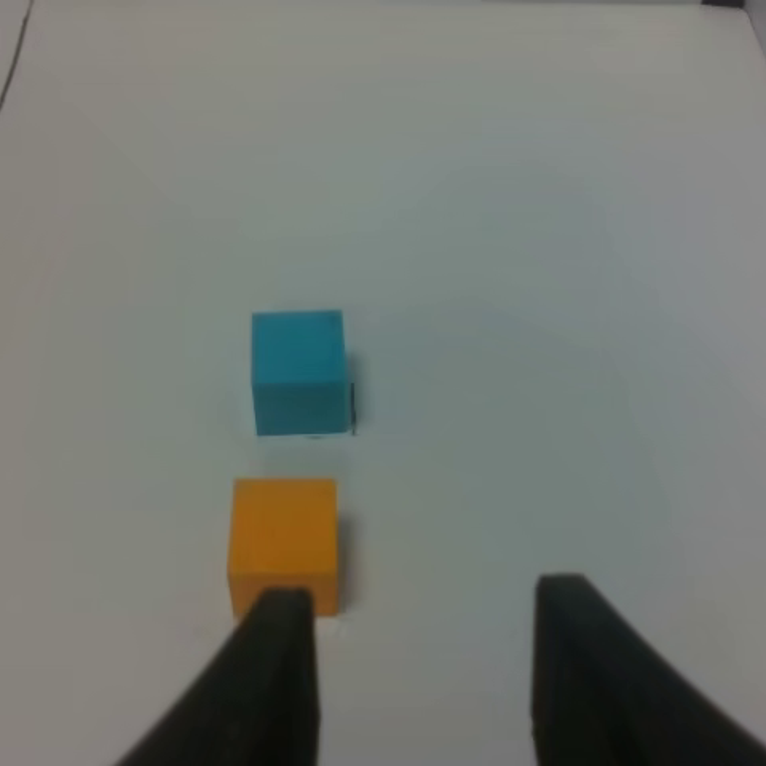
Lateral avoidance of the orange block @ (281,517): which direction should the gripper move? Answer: right
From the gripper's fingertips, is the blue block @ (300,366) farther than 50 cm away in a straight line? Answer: no
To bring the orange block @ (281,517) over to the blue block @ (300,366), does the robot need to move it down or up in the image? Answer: up
